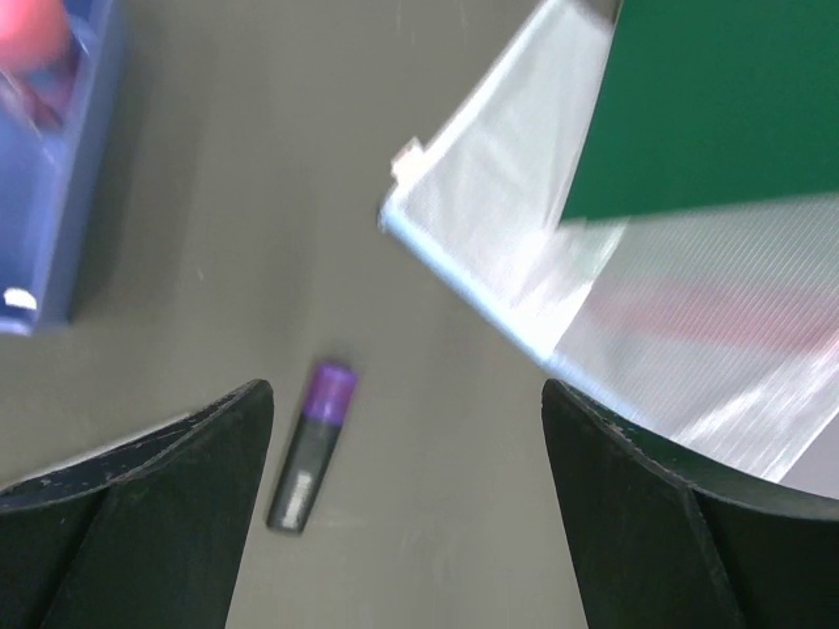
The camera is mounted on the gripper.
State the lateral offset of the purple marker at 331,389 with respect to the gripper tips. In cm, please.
5.0 to the left
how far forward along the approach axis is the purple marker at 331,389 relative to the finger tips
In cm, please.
8.9
